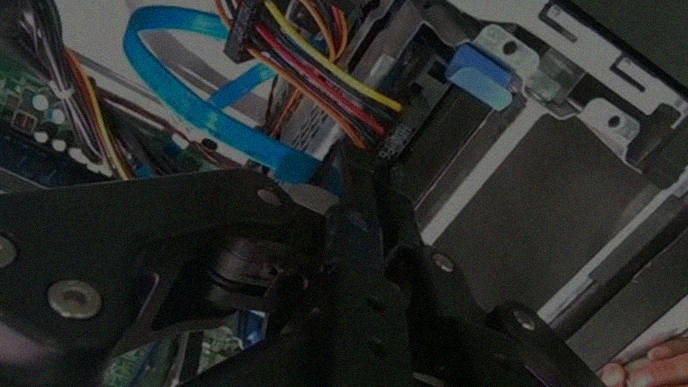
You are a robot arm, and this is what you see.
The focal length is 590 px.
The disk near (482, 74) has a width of 1.0 centimeters.
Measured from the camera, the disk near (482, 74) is 14.0 centimeters away.
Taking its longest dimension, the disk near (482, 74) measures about 1.7 centimeters.
